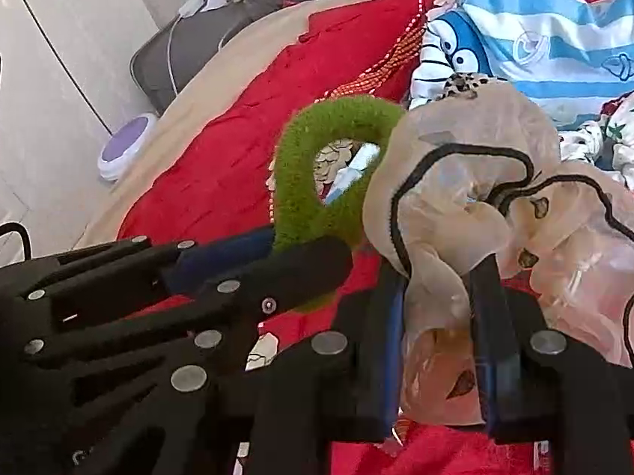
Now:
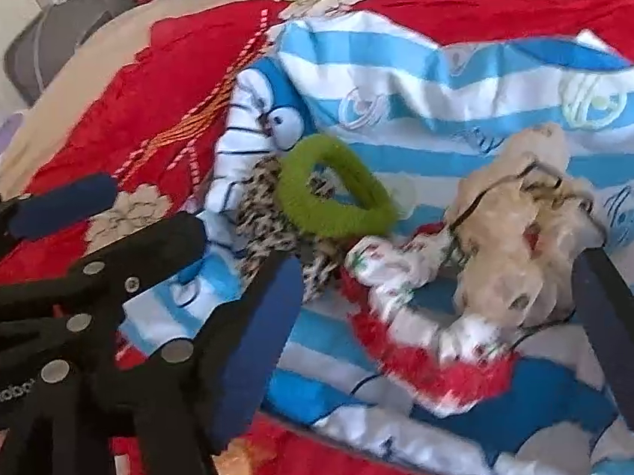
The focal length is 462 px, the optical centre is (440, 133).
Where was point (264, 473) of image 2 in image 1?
hidden
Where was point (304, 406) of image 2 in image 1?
hidden
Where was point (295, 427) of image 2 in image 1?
hidden
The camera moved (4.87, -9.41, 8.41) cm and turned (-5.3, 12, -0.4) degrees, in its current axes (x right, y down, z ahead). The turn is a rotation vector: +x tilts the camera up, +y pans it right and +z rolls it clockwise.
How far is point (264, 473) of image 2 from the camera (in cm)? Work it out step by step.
In image 1: hidden, so can't triangulate
Depth by eye ≈ 18.6 cm
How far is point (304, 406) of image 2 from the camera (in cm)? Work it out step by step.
In image 1: hidden, so can't triangulate
Depth by eye ≈ 18.7 cm
